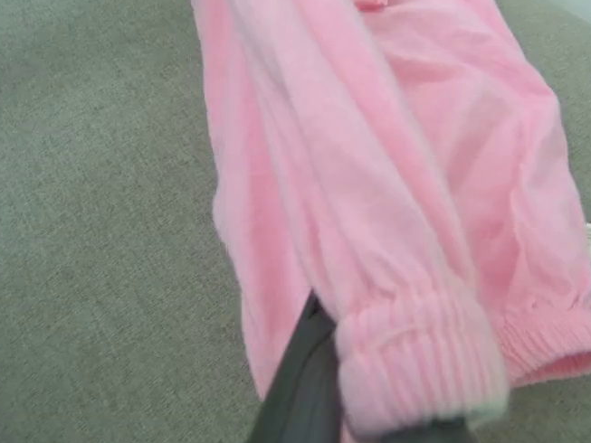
Find the garment and give the pixel.
Answer: (473, 101)
